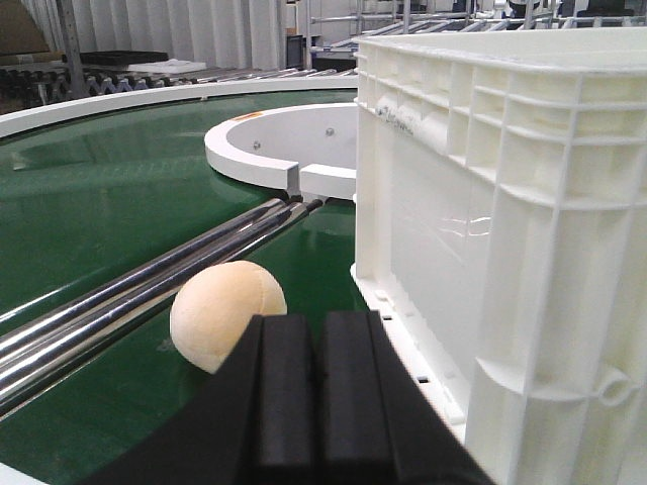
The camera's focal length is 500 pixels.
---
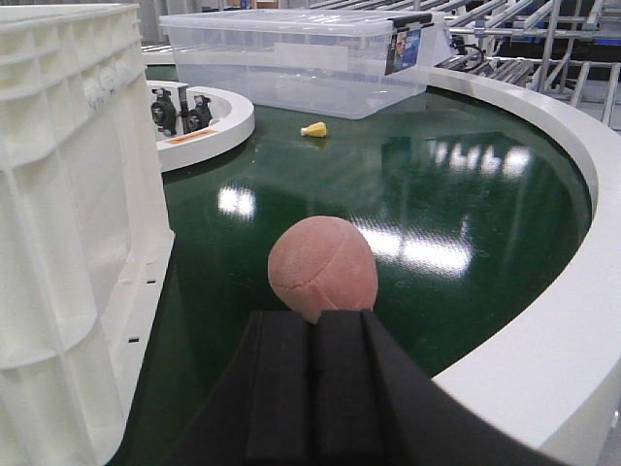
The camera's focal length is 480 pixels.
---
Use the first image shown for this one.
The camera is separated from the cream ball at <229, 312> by 332 mm.
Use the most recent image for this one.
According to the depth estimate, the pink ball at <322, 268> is 321 mm from the camera.
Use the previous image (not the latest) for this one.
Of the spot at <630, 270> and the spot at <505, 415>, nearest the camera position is the spot at <630, 270>.
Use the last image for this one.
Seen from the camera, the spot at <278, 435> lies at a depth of 73 mm.
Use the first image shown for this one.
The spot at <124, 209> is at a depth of 684 mm.
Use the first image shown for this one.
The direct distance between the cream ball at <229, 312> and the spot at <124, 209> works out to 411 mm.
